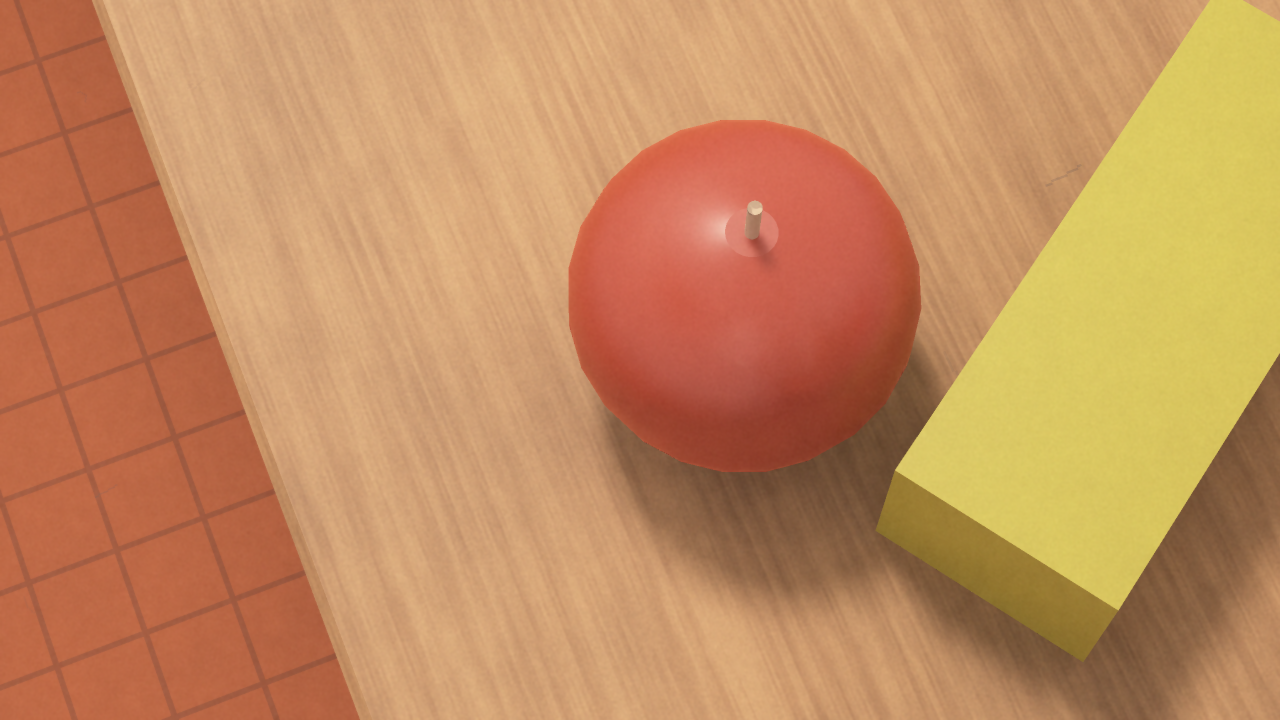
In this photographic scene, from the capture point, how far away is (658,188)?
45.5cm

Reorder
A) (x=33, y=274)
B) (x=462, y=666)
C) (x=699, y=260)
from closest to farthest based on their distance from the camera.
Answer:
(x=699, y=260)
(x=462, y=666)
(x=33, y=274)

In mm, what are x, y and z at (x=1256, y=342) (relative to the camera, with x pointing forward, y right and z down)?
(465, 106, -3)

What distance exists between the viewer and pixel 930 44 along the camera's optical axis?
52.3 cm

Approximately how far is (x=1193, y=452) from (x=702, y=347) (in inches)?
3.38

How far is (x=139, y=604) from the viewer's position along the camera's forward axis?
4.265 ft

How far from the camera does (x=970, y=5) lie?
20.72 inches

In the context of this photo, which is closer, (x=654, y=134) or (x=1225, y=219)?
(x=1225, y=219)

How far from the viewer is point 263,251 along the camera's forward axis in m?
0.506

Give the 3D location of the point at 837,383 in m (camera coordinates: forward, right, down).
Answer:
(0.452, 0.033, 0.004)

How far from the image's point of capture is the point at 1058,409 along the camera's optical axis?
460 millimetres

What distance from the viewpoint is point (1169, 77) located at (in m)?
0.482

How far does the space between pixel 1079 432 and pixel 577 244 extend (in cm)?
9.2

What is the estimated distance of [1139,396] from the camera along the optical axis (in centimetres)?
46.1

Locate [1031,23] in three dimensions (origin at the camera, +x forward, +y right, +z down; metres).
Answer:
(0.525, 0.076, -0.065)

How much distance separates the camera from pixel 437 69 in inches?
20.48

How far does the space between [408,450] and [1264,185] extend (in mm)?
160

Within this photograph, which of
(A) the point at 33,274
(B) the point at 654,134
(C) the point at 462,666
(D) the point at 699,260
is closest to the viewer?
(D) the point at 699,260

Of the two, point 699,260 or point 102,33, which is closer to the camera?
point 699,260

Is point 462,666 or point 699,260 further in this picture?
point 462,666

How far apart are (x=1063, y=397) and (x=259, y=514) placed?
89.6 centimetres

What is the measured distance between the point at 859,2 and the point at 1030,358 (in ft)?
0.317

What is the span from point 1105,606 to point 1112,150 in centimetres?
8.3
